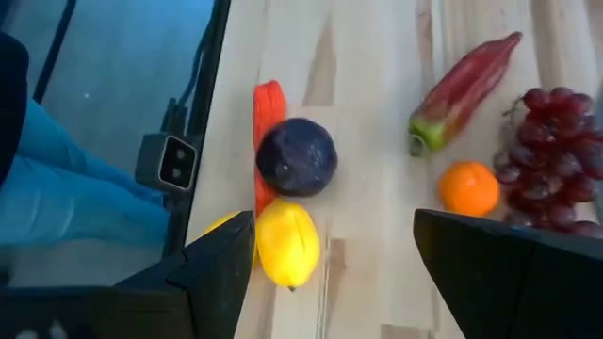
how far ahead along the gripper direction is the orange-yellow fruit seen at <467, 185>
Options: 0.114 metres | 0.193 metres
0.114 metres
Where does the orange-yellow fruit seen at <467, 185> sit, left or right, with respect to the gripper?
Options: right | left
right
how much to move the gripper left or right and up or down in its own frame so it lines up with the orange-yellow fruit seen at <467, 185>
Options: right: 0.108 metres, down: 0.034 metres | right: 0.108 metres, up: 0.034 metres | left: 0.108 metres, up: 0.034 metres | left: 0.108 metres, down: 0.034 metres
right: 0.108 metres, down: 0.034 metres
